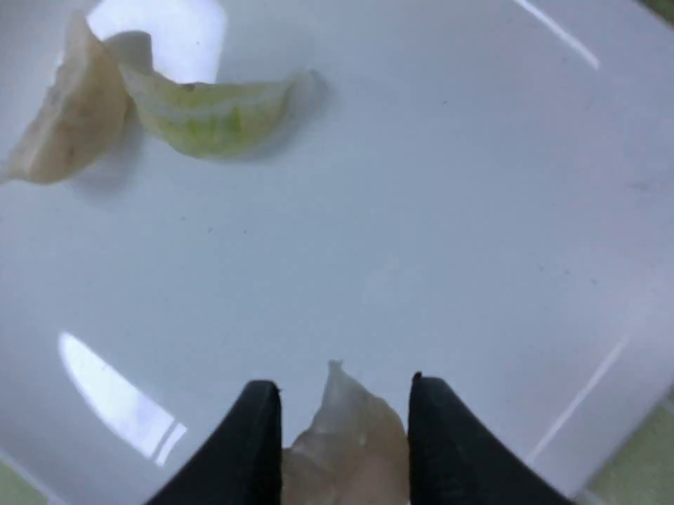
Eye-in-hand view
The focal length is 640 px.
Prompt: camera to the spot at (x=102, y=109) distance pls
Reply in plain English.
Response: Maybe 19.7cm.

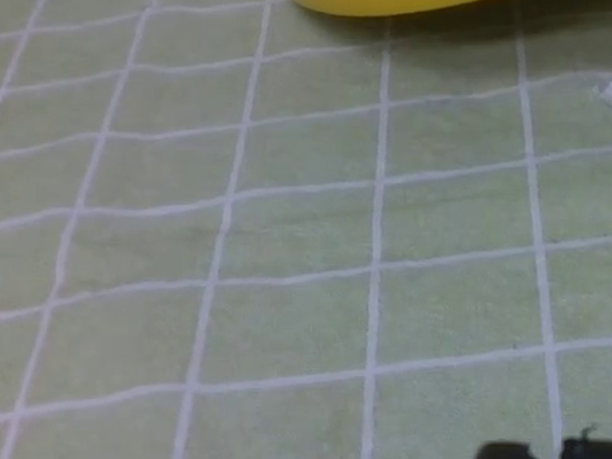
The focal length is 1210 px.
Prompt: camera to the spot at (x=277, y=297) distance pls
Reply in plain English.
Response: Maybe 35.1cm.

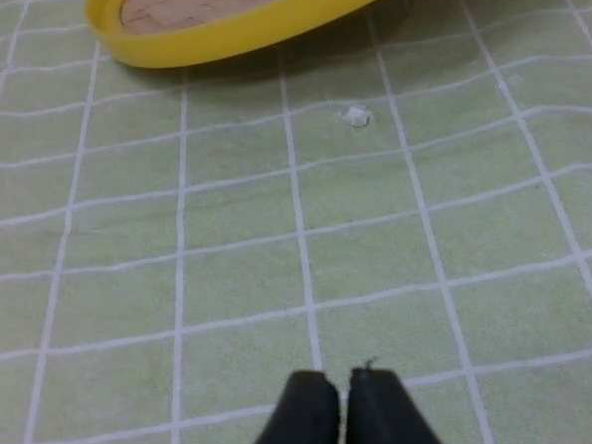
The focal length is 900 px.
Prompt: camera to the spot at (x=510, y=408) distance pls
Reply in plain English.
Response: Maybe 27.3cm.

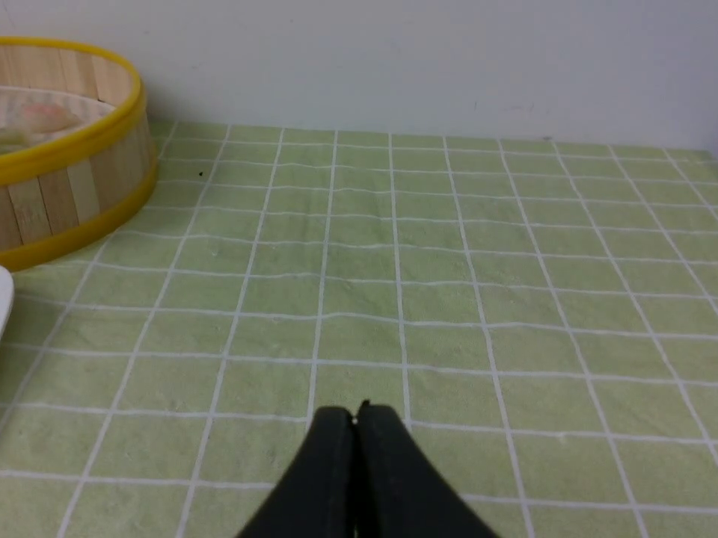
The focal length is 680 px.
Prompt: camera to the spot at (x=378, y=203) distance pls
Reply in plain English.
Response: Maybe 50.5cm.

